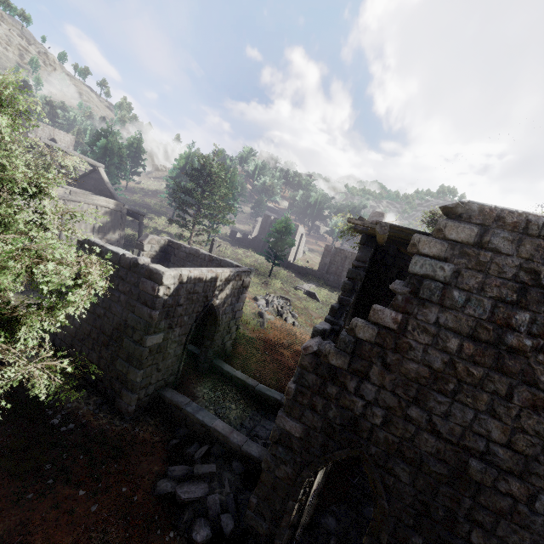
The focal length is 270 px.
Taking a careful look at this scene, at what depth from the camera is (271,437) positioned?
6.86m

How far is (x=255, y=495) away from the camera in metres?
7.12

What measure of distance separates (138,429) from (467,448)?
9121mm

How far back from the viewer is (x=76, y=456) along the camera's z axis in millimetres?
7375

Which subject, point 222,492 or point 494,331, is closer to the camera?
point 494,331

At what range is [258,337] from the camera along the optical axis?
17844mm

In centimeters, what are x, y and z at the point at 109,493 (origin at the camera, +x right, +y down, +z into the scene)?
(-412, 561, 689)

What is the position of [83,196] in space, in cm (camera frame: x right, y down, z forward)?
(-1472, -588, 2127)

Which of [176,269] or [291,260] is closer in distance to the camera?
[176,269]

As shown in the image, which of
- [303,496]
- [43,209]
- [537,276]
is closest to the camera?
[537,276]

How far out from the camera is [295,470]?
6.65 metres

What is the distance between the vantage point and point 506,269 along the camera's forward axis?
4.93 m

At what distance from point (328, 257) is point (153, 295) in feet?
114

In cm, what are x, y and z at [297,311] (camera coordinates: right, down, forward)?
(247, 377, 2595)

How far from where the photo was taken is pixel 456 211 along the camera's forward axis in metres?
5.19

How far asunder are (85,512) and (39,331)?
515cm

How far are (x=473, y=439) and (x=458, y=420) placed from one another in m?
0.38

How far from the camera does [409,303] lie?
5578mm

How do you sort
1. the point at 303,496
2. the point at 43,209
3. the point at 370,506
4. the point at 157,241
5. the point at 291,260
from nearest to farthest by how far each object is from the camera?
the point at 43,209, the point at 303,496, the point at 370,506, the point at 157,241, the point at 291,260

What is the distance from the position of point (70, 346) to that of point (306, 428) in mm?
9152

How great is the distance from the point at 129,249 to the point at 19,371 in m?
23.2

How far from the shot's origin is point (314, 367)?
21.0ft

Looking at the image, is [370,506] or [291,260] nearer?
[370,506]
